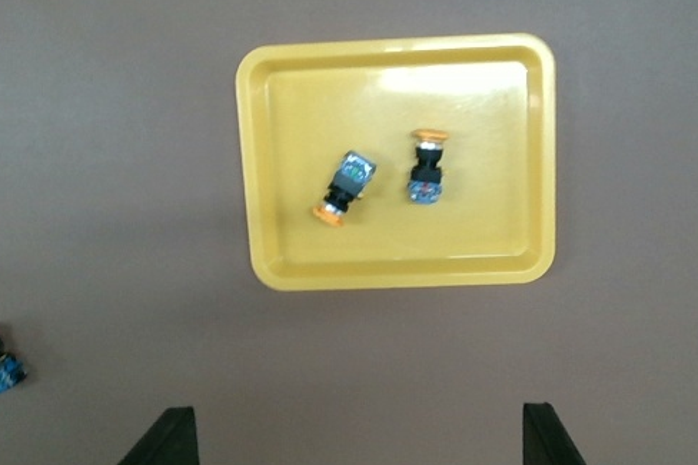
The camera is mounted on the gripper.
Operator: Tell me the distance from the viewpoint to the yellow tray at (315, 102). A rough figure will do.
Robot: It's roughly 0.61m from the lens.
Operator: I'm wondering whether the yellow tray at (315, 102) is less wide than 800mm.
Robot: Yes
